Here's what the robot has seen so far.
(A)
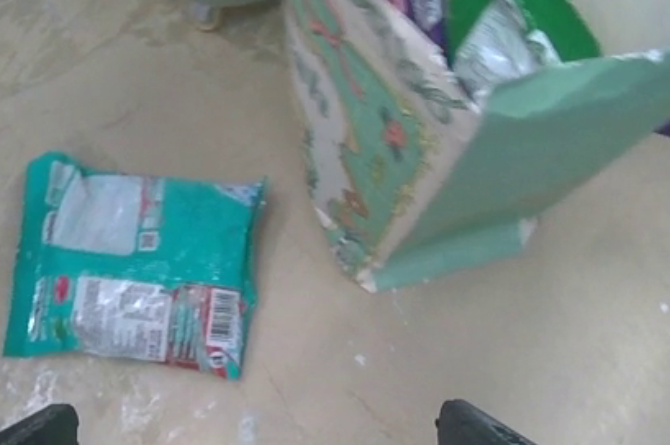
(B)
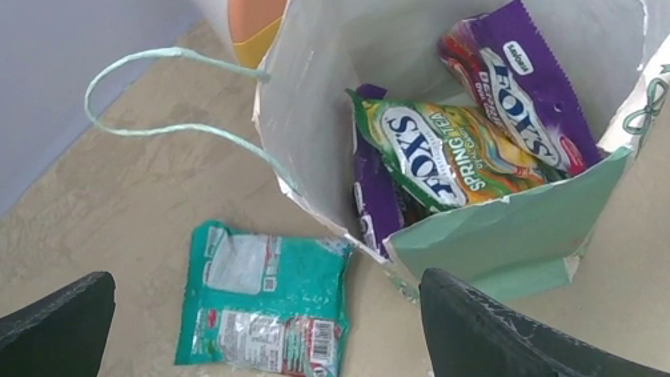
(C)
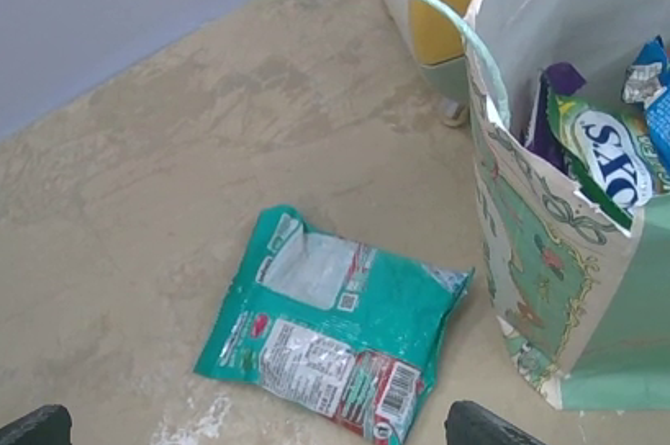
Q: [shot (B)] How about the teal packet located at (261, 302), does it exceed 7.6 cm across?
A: yes
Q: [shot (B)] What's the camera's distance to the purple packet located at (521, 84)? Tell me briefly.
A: About 31.5 cm from the camera.
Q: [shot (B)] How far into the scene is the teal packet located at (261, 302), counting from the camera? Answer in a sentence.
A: It's about 45.2 cm away.
